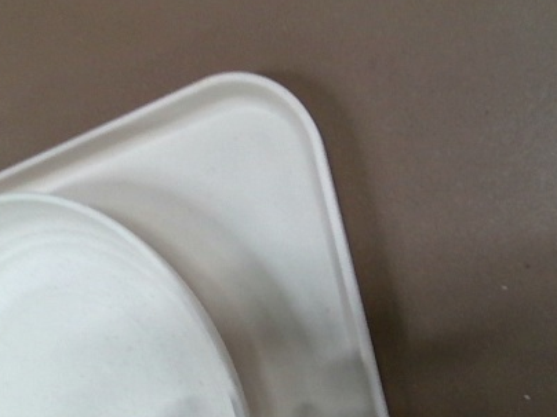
What's the range from the camera to the plate near (36, 333)? Give it in cm.
Roughly 20.8 centimeters.
Camera distance of the point at (297, 289)? Give it in cm.
Roughly 17.5 centimeters.
In this picture, how far from the camera is the tray near (272, 196)? Give it in cm.
Roughly 18.0 centimeters.
What's the z-distance of the point at (174, 92) from the camera? Give it in cm.
Roughly 20.1 centimeters.
In this picture, how far from the camera is the point at (13, 187)? Give it in cm.
Roughly 22.7 centimeters.
Tell me the distance from the viewpoint to the point at (377, 247). Give it in cm.
Roughly 16.8 centimeters.
Under 30 centimeters from the camera, the point at (501, 372)? Write 1 for yes and 0 for no.
1
